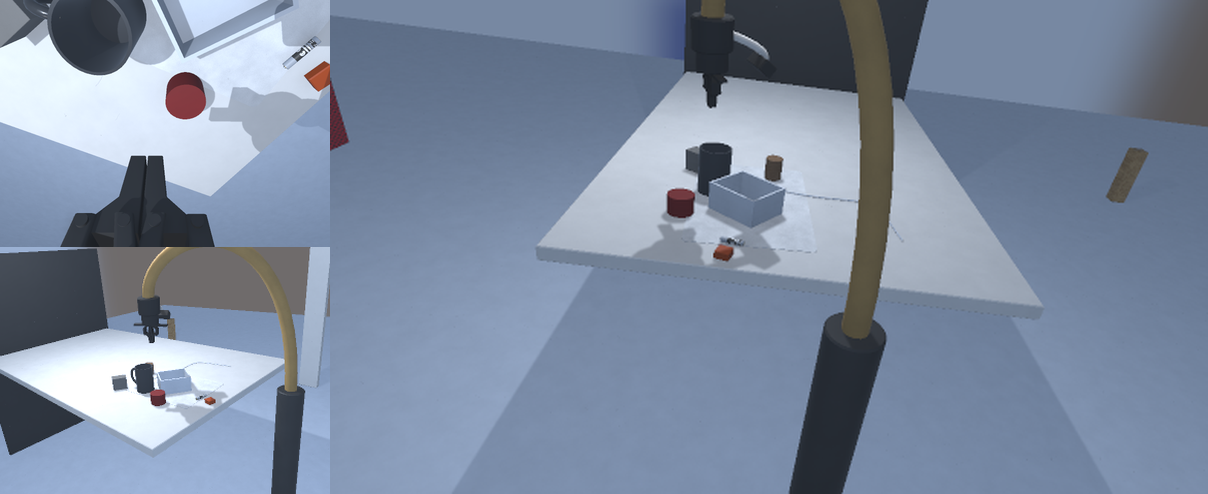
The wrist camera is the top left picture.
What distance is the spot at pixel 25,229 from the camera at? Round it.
around 201 cm
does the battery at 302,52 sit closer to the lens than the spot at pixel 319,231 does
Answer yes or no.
yes
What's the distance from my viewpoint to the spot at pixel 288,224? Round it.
around 173 cm
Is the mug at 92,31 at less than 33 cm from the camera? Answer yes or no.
yes
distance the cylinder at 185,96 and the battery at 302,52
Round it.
around 15 cm
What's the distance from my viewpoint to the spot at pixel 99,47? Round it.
around 23 cm
